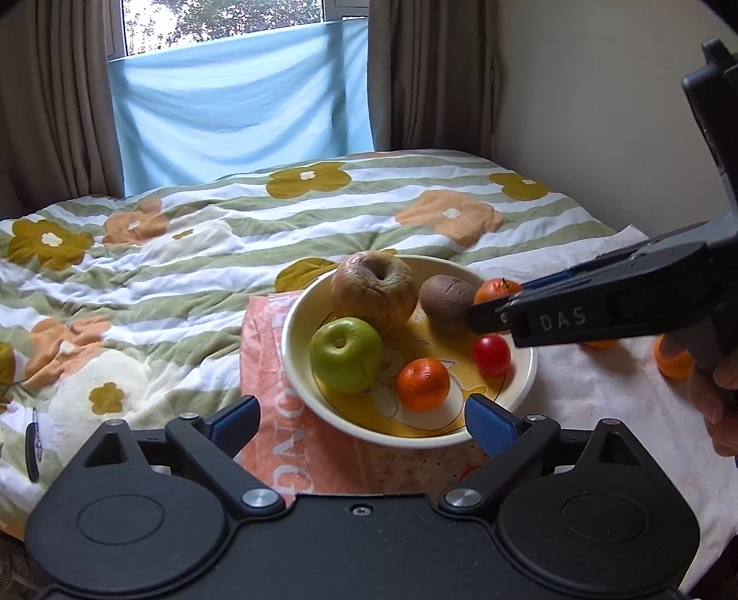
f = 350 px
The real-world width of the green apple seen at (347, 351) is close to 5.1 centimetres.
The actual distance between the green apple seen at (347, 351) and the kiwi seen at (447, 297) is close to 10.4 centimetres.
